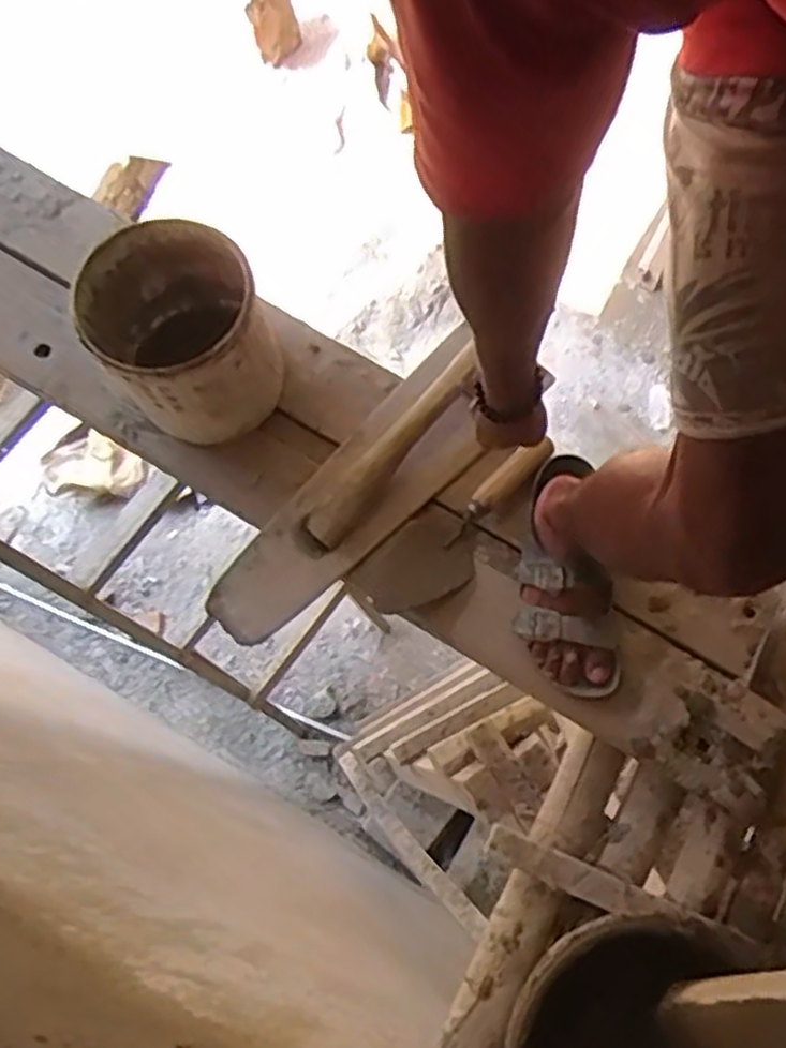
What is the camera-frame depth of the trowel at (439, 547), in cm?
94.3
